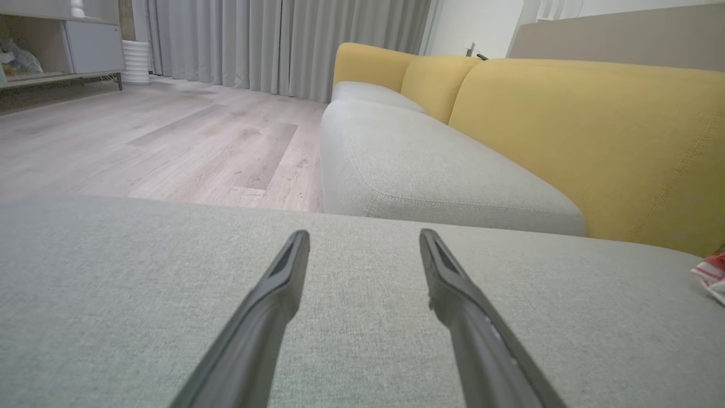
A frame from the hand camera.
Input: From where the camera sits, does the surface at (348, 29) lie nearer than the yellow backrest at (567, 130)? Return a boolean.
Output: False
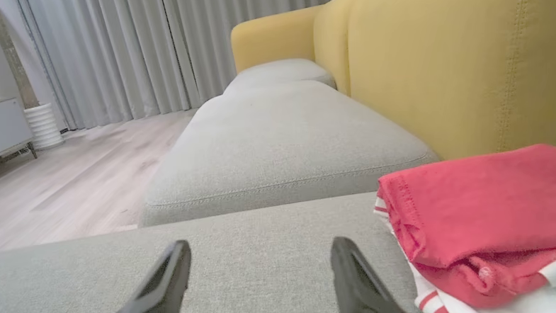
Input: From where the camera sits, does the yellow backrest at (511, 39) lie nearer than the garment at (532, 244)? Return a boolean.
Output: False
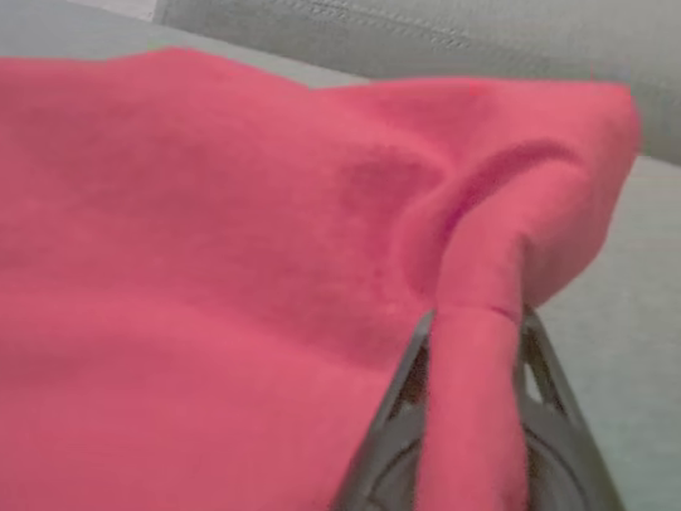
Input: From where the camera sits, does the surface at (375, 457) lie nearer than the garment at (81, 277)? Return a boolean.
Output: True
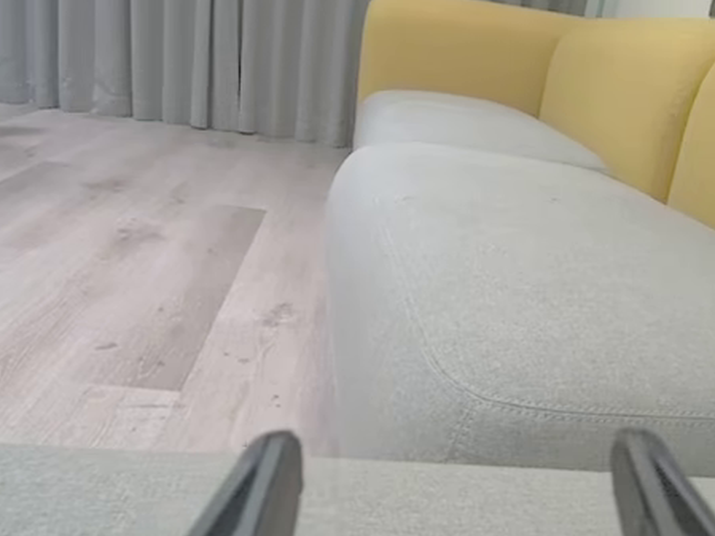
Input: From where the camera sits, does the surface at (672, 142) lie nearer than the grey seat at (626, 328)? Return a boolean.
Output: False
